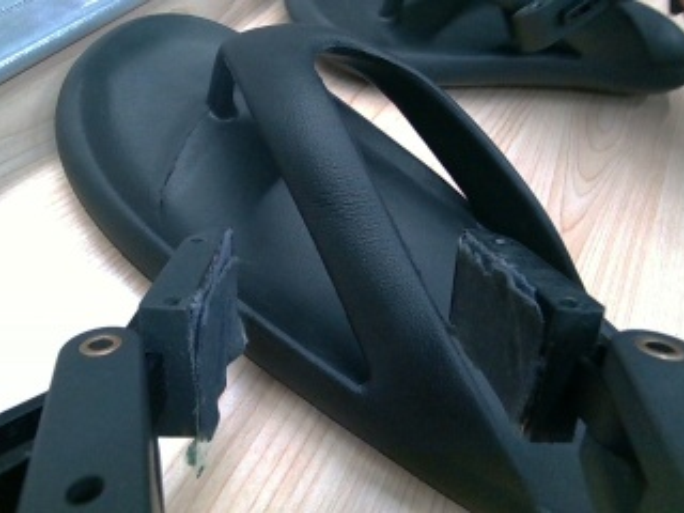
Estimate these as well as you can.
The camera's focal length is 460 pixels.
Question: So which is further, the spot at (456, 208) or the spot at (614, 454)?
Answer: spot at (456, 208)

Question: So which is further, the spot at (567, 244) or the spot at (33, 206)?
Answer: spot at (567, 244)

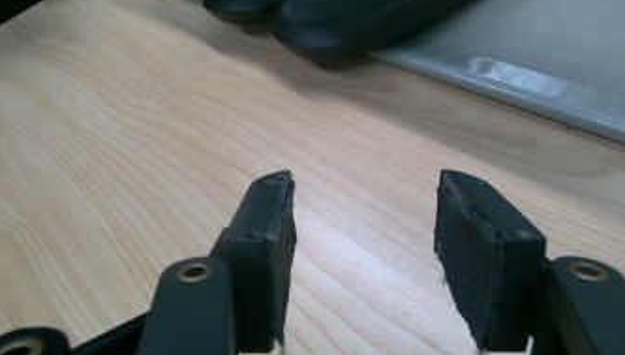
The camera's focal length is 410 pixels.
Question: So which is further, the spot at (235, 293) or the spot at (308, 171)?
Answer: spot at (308, 171)

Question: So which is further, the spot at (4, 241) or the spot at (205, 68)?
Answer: spot at (205, 68)

